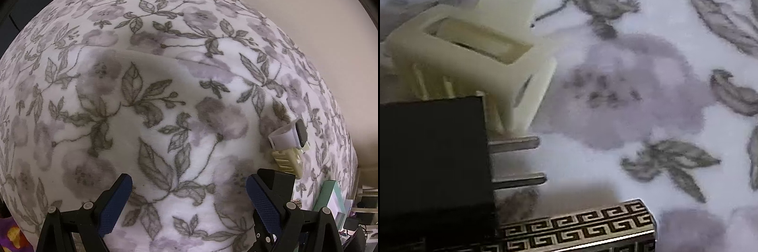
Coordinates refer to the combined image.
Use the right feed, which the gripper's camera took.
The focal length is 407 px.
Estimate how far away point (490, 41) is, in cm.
13.2
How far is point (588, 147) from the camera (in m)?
0.14
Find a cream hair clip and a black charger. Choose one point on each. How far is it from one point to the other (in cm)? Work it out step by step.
Cream hair clip: pixel (475, 63), depth ≈ 12.3 cm
Black charger: pixel (406, 172), depth ≈ 10.9 cm
Gap across the image ≈ 3.8 cm
Depth gap = 12.3 - 10.9 = 1.4 cm
Total distance = √(gap across the image² + depth gap²) = √(3.8² + 1.4²) = 4.0 cm
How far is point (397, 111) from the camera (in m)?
0.12
